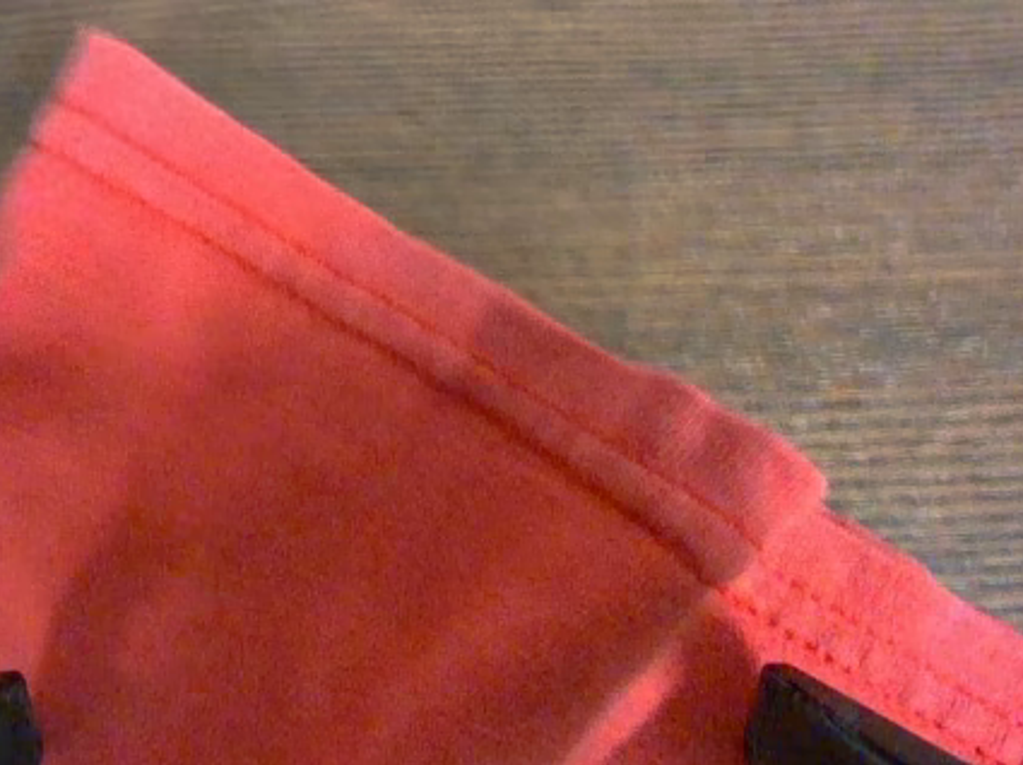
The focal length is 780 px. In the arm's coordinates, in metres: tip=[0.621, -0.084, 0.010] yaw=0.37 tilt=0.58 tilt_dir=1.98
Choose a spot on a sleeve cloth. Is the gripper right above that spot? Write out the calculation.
Sleeve cloth: at (304, 554)
Where the gripper would land: (395, 694)
Offset right in the picture ≈ -0.012 m
Offset up in the picture ≈ 0.019 m
Picture right, in the arm's axes = (cos(yaw), sin(yaw)) = (cos(0.37), sin(0.37)) = (0.932, 0.362)
Picture up, in the arm's axes = (-sin(yaw), cos(yaw)) = (-0.362, 0.932)
Move = offset right × picture right + offset up × picture up = -0.012 × (0.932, 0.362) + 0.019 × (-0.362, 0.932) = (-0.018, 0.013) m
Goal = tip + move = (0.621, -0.084) + (-0.018, 0.013) = (0.603, -0.071) m
Length of the move = √((-0.018)² + 0.013²) = 0.022 m
Lined up (within 0.02 m)? 0.022 ≥ 0.02, so no
